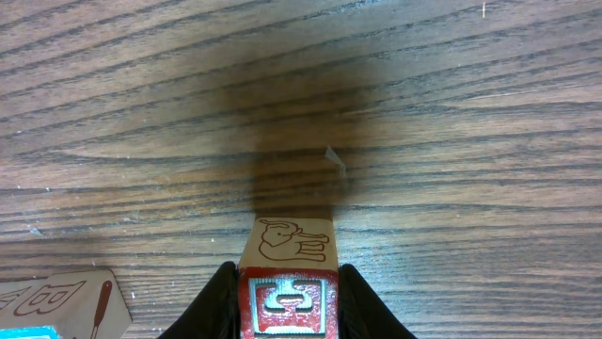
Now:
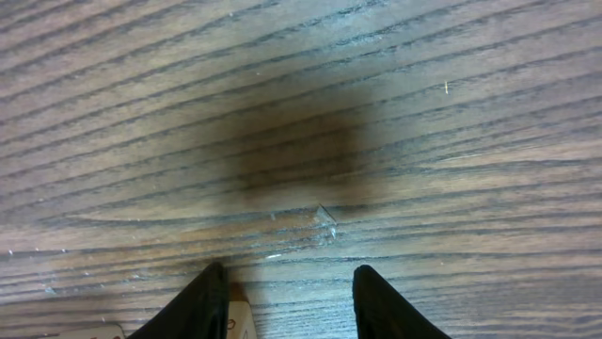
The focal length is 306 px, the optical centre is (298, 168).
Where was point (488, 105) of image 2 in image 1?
[531, 34]
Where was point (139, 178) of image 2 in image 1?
[128, 109]
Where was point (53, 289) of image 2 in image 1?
[38, 230]
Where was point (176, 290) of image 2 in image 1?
[169, 235]
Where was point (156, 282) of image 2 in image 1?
[148, 226]
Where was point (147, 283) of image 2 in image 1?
[138, 227]
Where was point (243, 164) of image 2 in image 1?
[244, 96]
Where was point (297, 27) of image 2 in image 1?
out of view
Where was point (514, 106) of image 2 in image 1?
[562, 36]
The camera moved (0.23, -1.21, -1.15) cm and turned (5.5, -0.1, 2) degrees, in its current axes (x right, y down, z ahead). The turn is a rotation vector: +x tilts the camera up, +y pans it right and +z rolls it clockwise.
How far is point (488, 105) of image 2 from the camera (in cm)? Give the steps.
Match in image 1: (531, 34)
Lens distortion: small
Without the rotation = (531, 34) rotated by (-5.5, 0.1, -2) degrees = (519, 60)
Shift in y = 60 − 105 = -45 px
Pixels from centre = 60 − 168 = -108 px
Depth = (focal length × move down − pixels from centre × move ahead) ÷ shift = (306 × (-1.21) − (-108) × (-1.15)) ÷ (-45) = (-370.26 − 124.2) ÷ (-45) = -494.46 ÷ (-45) = 11.0 cm
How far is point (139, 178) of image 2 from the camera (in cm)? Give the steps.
Match in image 1: (128, 109)
Lens distortion: small
Without the rotation = (128, 109) rotated by (-5.5, 0.1, -2) degrees = (129, 145)
Shift in y = 145 − 178 = -33 px
Pixels from centre = 145 − 168 = -23 px
Depth = (focal length × move down − pixels from centre × move ahead) ÷ shift = (306 × (-1.21) − (-23) × (-1.15)) ÷ (-33) = (-370.26 − 26.45) ÷ (-33) = -396.71 ÷ (-33) = 12.0 cm
